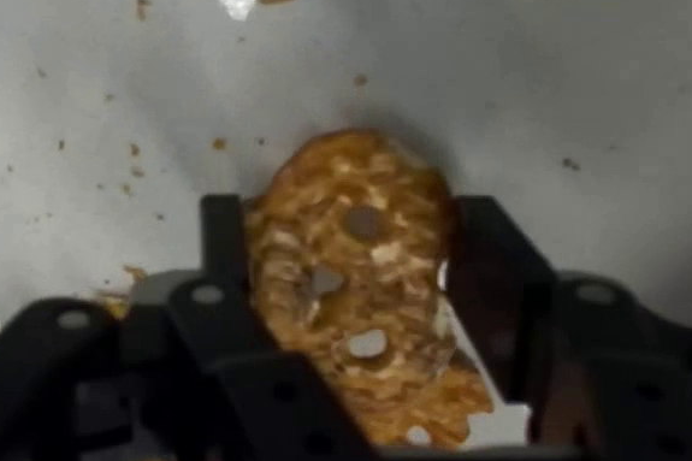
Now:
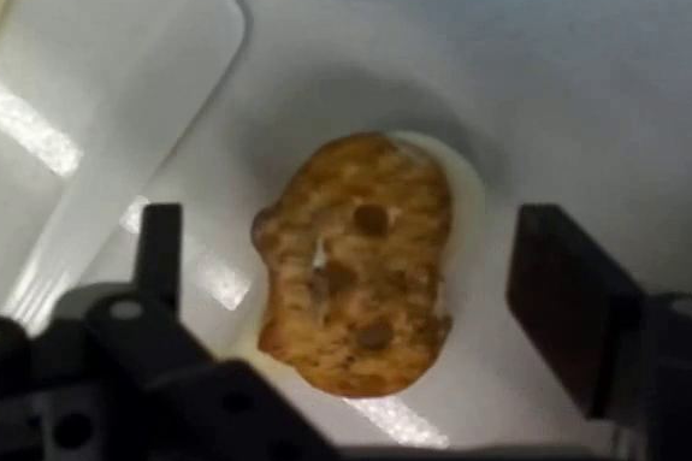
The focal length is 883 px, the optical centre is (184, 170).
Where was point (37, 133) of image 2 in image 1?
out of view
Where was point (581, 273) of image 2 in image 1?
on the gripper
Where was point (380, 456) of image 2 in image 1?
on the gripper
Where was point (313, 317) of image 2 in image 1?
moved
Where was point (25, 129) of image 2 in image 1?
out of view
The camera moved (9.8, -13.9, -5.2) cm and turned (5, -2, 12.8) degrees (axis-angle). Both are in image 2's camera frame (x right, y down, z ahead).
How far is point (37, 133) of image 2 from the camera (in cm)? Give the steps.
Match in image 1: out of view, so can't triangulate
Depth by eye ≈ 18.9 cm
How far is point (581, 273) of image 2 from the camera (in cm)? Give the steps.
Match in image 1: it moves with the camera, so can't triangulate
Depth by eye ≈ 14.1 cm
